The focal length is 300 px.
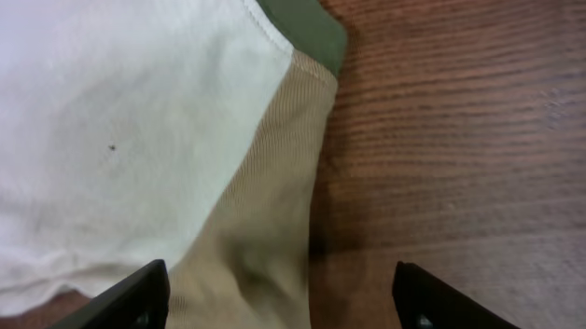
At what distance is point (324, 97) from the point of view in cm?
10.5

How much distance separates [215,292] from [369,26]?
116 millimetres

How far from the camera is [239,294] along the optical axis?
0.12m

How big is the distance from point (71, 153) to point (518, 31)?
0.17m

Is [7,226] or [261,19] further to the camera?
[7,226]

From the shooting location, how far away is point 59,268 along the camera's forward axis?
136 millimetres

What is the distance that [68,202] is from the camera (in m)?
0.13

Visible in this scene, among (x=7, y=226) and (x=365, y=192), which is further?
(x=7, y=226)

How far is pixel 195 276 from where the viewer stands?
124 millimetres

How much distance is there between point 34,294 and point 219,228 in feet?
0.34

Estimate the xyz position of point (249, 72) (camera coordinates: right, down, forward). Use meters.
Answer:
(-0.016, -0.034, 0.110)

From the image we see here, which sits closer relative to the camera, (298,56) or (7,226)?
(298,56)

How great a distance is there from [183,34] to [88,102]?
4.9 cm

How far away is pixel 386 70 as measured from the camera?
10.4 cm

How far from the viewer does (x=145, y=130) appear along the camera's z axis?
0.391ft

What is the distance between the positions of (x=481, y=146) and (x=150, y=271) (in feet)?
0.36

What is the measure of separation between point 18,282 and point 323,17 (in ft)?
0.59

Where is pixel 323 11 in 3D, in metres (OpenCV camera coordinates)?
(0.010, -0.052, 0.103)

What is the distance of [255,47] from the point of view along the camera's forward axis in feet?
0.35

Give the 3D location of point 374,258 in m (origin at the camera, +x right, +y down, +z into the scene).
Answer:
(0.031, 0.036, 0.115)

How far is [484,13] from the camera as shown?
9.7cm
